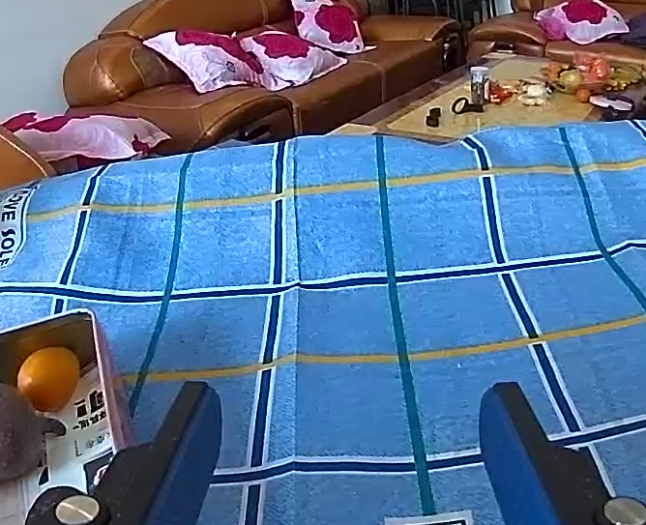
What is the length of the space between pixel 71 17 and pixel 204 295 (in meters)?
2.471

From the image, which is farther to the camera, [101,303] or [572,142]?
[572,142]

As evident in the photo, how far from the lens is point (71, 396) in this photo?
0.318 m

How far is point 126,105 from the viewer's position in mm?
2133

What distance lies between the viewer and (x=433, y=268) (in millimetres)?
399

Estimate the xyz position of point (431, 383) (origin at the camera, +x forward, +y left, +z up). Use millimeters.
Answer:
(313, -58, -65)

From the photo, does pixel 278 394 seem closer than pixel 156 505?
No

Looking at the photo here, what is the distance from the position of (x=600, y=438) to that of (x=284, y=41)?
8.605 ft

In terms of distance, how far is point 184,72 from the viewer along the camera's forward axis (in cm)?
232.7

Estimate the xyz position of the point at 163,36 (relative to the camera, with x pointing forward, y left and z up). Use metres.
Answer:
(2.285, 0.669, 0.934)

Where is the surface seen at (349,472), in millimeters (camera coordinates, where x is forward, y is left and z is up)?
(264, -12, -97)

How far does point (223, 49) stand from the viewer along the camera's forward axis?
226.6cm

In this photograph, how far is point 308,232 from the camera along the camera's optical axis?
0.425 meters

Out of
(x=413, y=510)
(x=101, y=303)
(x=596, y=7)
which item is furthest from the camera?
(x=596, y=7)

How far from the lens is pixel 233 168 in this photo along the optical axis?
457 millimetres

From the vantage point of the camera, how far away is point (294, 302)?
0.386m

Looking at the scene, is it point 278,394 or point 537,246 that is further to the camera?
point 537,246

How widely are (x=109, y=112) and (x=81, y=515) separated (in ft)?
7.469

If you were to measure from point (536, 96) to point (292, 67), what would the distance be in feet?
3.626

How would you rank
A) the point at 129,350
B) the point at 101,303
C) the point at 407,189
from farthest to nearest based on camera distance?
the point at 407,189
the point at 101,303
the point at 129,350

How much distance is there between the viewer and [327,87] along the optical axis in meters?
2.410

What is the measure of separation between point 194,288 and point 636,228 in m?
0.329

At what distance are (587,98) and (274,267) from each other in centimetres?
169.2
